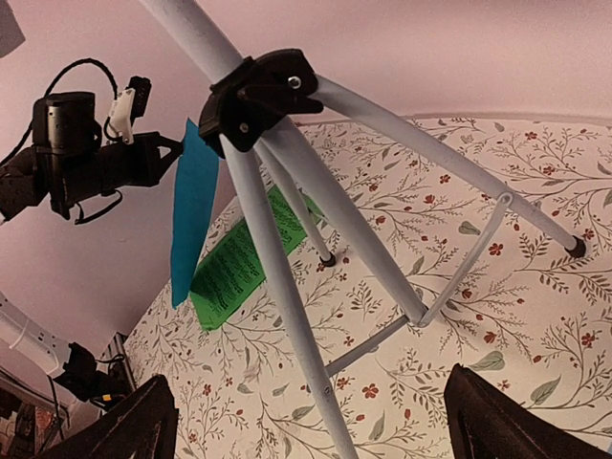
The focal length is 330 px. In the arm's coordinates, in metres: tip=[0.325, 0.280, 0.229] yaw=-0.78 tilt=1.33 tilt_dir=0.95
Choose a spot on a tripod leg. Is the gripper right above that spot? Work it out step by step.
Tripod leg: pixel (241, 163)
Spot straight below the gripper: (451, 447)
Error right in the image ≈ -0.008 m
Error up in the image ≈ 0.089 m
Image right, in the arm's axes = (cos(yaw), sin(yaw)) = (cos(-0.78), sin(-0.78)) = (0.711, -0.703)
Image up, in the arm's axes = (-sin(yaw), cos(yaw)) = (0.703, 0.711)
Move = error right × image right + error up × image up = -0.008 × (0.711, -0.703) + 0.089 × (0.703, 0.711) = (0.057, 0.069) m
New position = tip + move = (0.325, 0.280) + (0.057, 0.069) = (0.382, 0.349) m
Distance to move = √(0.057² + 0.069²) = 0.089 m
Lined up (within 0.02 m)? 0.089 ≥ 0.02, so no
